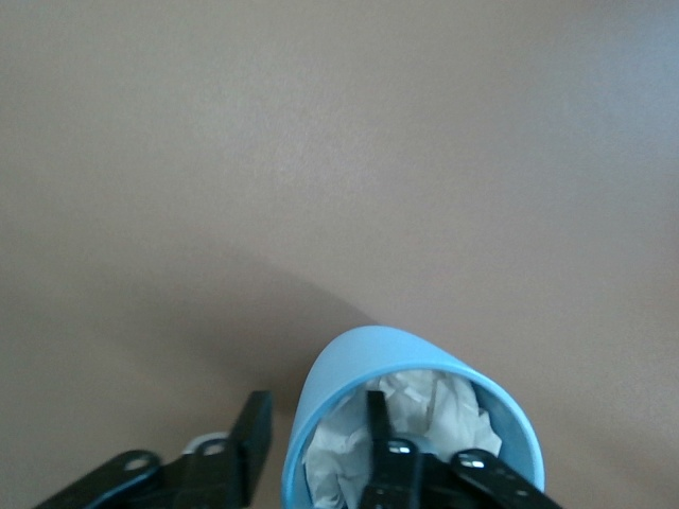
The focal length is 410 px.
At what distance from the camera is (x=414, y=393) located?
14.9 centimetres

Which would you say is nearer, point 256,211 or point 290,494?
point 290,494

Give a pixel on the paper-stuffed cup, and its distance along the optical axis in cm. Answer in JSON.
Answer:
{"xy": [414, 423], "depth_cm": 14.9}

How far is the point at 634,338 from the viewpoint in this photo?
0.784ft

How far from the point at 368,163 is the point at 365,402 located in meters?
0.124

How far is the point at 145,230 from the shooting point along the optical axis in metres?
0.212

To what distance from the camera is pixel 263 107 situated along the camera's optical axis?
0.702 feet

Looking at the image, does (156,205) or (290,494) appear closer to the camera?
(290,494)

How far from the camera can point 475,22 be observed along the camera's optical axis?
0.221 meters

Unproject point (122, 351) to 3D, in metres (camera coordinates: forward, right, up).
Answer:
(0.215, -0.116, -0.049)

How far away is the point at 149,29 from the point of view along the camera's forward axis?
20.7cm

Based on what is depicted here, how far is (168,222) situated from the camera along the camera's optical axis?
0.213 m

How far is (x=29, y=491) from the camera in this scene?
21.4 cm

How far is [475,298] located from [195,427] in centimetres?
16.9

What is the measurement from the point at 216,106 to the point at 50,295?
13.0cm

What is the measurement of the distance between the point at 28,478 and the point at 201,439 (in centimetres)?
9.5

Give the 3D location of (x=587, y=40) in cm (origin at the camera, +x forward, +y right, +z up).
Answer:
(22.7, 13.6, 12.1)

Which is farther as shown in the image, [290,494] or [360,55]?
[360,55]
